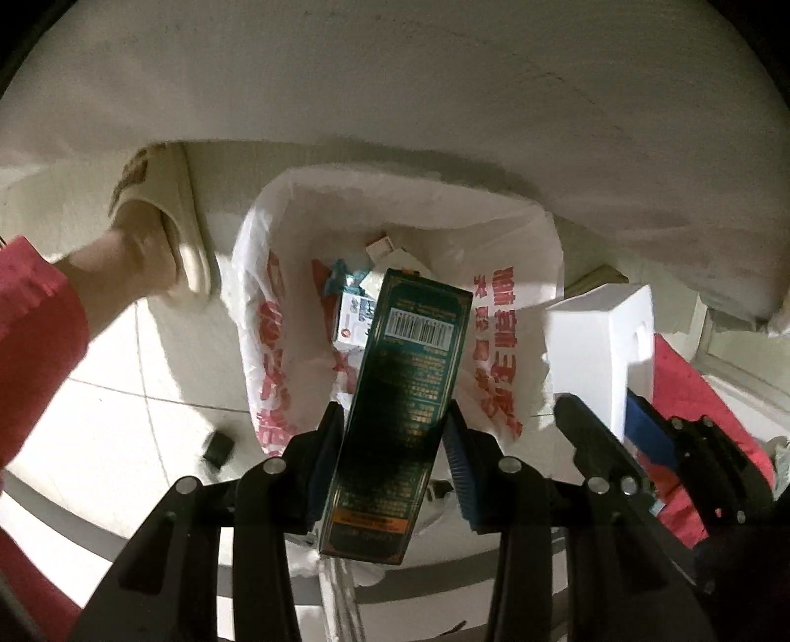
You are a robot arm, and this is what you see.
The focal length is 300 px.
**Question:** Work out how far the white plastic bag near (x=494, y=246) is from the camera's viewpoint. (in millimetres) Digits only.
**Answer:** 252

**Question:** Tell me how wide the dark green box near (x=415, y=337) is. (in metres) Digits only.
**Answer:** 0.032

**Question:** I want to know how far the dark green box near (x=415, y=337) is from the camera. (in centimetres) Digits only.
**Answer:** 10.6

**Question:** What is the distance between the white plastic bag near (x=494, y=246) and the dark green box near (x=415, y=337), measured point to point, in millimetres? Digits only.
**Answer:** 186

